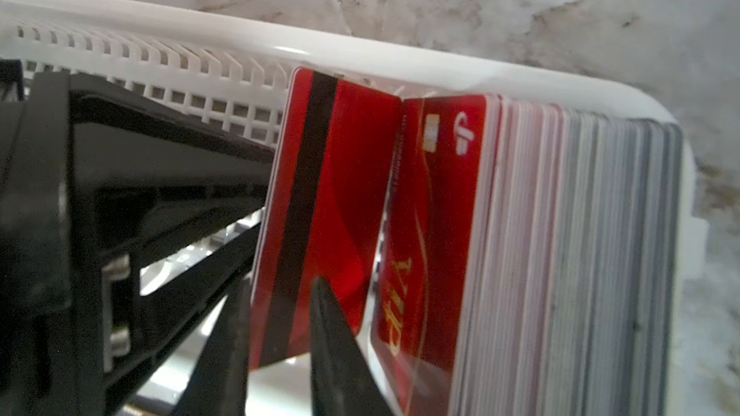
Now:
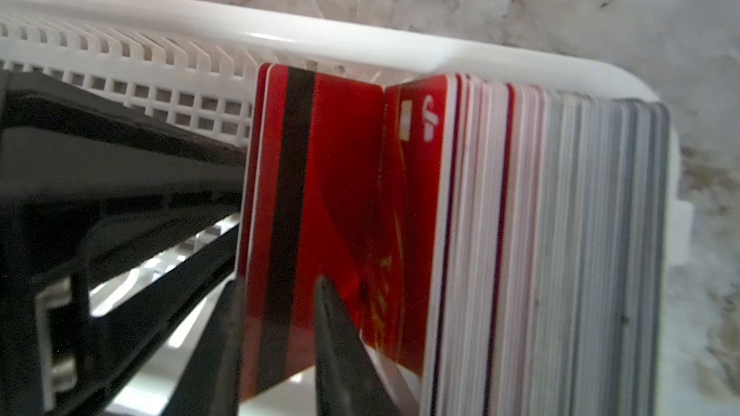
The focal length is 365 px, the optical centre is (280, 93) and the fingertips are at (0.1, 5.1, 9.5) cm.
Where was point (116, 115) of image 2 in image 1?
[162, 114]
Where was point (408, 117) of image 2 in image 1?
[434, 130]
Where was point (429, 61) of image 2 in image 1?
[455, 79]
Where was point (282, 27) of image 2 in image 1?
[312, 43]
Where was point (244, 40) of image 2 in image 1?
[275, 54]
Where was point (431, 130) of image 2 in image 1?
[464, 144]
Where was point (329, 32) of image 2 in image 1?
[357, 48]
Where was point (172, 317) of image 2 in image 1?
[210, 298]
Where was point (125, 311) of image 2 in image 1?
[167, 292]
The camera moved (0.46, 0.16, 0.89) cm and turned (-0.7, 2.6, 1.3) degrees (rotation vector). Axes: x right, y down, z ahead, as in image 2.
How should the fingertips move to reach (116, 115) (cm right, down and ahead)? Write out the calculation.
In image 1: (162, 114)
Lens distortion: small
With the camera's turn undone = (162, 114) rotated by (0.7, -2.6, -1.3) degrees = (144, 113)
Shift in x = 144 − 116 = 28 px
Pixels from centre = 144 − 280 = -136 px
Depth = (focal length × move right − pixels from centre × move ahead) / shift = (365 × 0.46 − (-136) × 0.89) / 28 = (167.9 − (-121.04)) / 28 = 288.94 / 28 = 10.3 cm
Right of the camera = (x − centre x) × depth / focal length = (116 − 280) × 10.3 / 365 = -4.6 cm
Down from the camera = (y − centre y) × depth / focal length = (115 − 93) × 10.3 / 365 = 0.6 cm
Offset = (right, down, depth) − fingertips = (-4.6, 0.6, 10.3) − (0.1, 5.1, 9.5) = (-4.7, -4.5, 0.8) cm
Between the fingers? no
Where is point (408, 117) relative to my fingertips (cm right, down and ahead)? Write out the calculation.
In image 1: (434, 130)
Lens distortion: small
With the camera's turn undone = (434, 130) rotated by (0.7, -2.6, -1.3) degrees = (415, 122)
Shift in x = 415 − 408 = 7 px, too small to triangulate
Depth by eye ≈ 9.2 cm
Right of the camera = (x − centre x) × depth / focal length = (408 − 280) × 9.2 / 365 = 3.2 cm
Down from the camera = (y − centre y) × depth / focal length = (117 − 93) × 9.2 / 365 = 0.6 cm
Offset = (right, down, depth) − fingertips = (3.2, 0.6, 9.2) − (0.1, 5.1, 9.5) = (3.1, -4.5, -0.3) cm
Between the fingers? no
